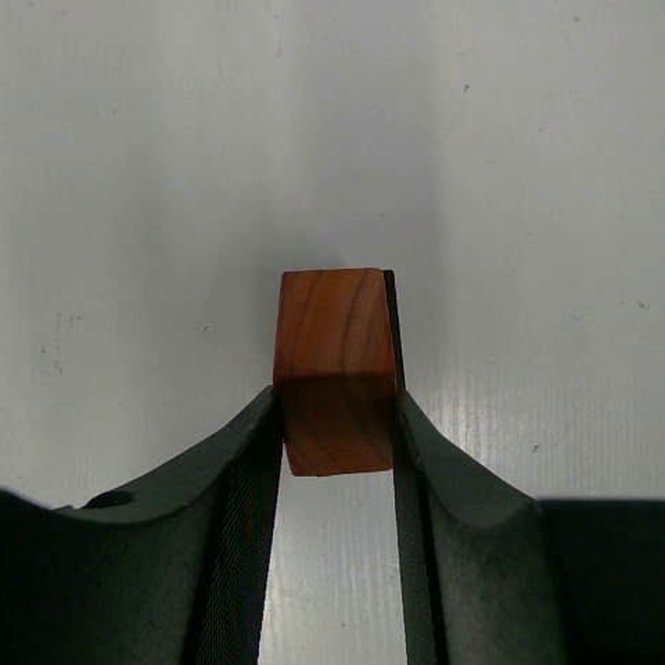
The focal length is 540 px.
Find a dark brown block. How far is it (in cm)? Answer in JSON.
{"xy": [335, 359], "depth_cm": 13.4}
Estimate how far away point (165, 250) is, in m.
0.24
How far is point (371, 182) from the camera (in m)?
0.25
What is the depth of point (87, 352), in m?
0.24
